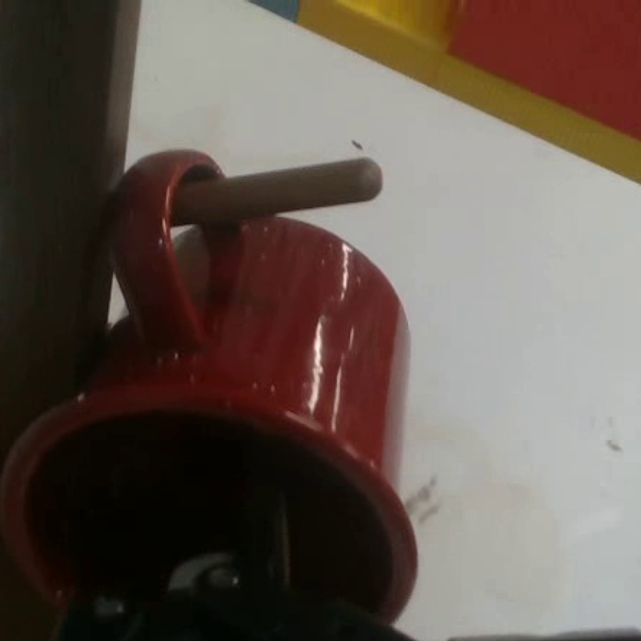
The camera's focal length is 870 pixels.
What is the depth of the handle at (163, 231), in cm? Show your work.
Actual size ≈ 4.8 cm
Edges: (150, 348), (172, 153)
Apparent size = √((172 − 150)² + (348 − 153)²) = 196 px
Distance = focal length × actual size ÷ apparent size = 870 × 4.8 ÷ 196 = 21.3 cm
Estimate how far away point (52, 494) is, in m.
0.230
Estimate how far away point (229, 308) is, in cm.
21.4
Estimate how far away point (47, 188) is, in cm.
19.2
